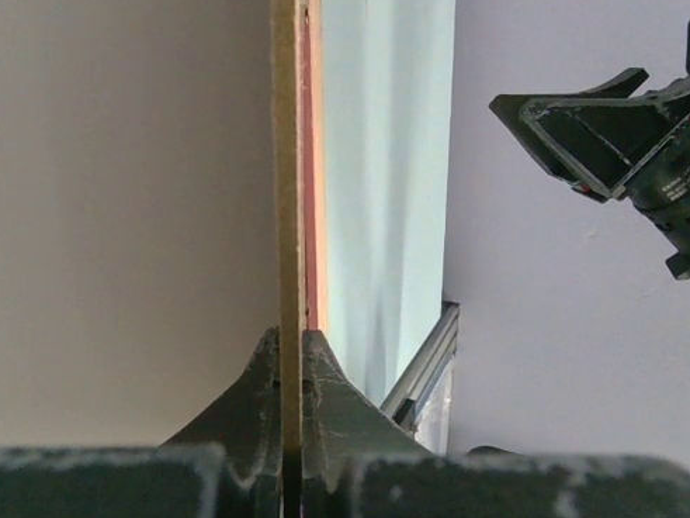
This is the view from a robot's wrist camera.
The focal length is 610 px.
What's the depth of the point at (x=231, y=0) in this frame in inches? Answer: Around 12.0 inches.
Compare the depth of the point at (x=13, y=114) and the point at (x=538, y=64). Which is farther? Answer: The point at (x=538, y=64).
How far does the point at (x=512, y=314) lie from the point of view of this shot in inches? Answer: Around 34.1 inches.
